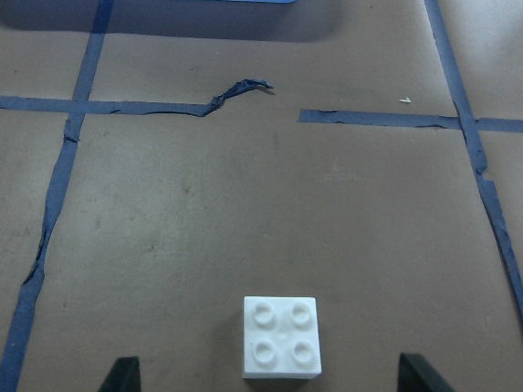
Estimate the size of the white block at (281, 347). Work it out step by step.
Real size ≈ 3.3 cm
Edge pixels: (281, 377), (283, 297)
Size in pixels = sqrt((283 - 281)^2 + (377 - 297)^2) = 80 px
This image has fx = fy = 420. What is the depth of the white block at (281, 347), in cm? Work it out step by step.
Distance = focal length * real size / size in pixels = 420 * 3.3 / 80 = 17.3 cm
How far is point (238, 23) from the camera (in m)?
0.30
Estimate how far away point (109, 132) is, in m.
0.25
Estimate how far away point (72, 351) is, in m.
0.19
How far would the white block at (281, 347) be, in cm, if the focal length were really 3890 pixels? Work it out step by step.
Distance = focal length * real size / size in pixels = 3890 * 3.3 / 80 = 160.5 cm
